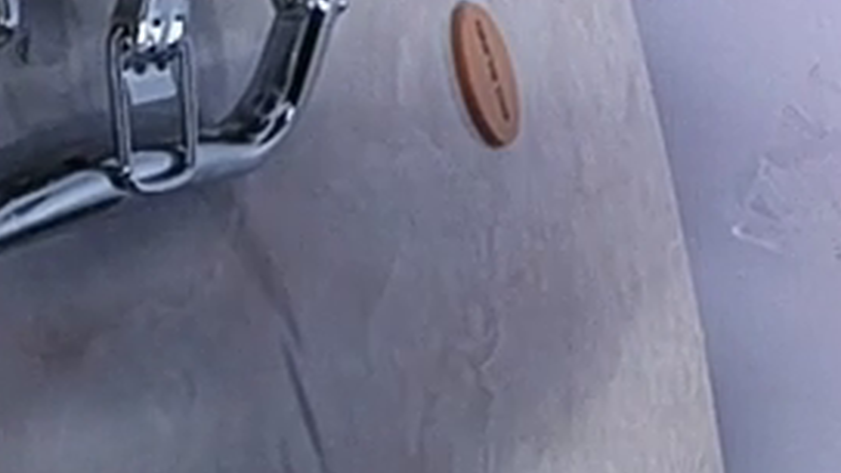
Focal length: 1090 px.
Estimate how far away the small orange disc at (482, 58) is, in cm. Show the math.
Actual size ≈ 4.8 cm
Endpoints: (469, 5), (504, 146)
Apparent size = sqrt((504 - 469)^2 + (146 - 5)^2) = 145 px
Depth = focal length * actual size / apparent size = 1090 * 4.8 / 145 = 36.1 cm
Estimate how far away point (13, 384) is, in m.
0.153
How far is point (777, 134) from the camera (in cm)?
66.4
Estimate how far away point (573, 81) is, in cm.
46.0
